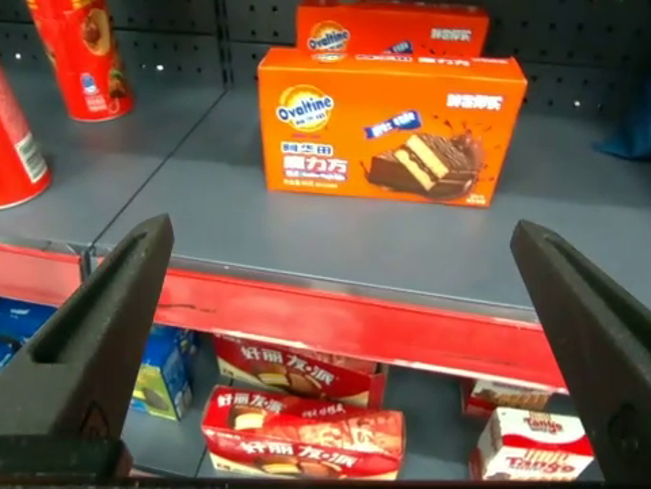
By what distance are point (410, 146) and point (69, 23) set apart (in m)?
0.331

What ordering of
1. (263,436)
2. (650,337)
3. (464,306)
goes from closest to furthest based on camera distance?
(650,337) < (464,306) < (263,436)

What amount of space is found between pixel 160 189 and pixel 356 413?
35.4 centimetres

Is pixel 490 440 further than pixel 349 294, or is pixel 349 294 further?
pixel 490 440

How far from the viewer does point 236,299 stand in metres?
0.292

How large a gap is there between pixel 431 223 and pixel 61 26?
378mm

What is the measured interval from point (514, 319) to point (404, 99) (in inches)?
6.53

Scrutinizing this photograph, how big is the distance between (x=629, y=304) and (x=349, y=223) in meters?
0.256

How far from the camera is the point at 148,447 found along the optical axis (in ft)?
1.969

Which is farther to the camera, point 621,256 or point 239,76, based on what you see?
point 239,76

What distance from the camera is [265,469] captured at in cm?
55.4

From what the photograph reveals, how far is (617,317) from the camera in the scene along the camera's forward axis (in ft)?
0.295

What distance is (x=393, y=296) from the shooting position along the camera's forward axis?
0.280 metres

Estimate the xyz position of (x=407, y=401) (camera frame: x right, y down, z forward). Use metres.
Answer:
(0.120, 0.232, 0.658)

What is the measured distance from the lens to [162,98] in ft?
1.631

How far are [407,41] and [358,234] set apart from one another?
22.4cm

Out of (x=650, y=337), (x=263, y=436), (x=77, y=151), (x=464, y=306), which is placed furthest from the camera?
(x=263, y=436)

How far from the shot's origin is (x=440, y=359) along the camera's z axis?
28.6 cm

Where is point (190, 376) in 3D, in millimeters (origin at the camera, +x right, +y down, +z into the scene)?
(-205, 200, 663)

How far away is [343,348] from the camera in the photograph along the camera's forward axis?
29.4 centimetres

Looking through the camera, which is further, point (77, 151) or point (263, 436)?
point (263, 436)

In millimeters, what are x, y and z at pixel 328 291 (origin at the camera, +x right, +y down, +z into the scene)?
(2, 30, 285)

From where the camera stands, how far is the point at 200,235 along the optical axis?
1.051 feet
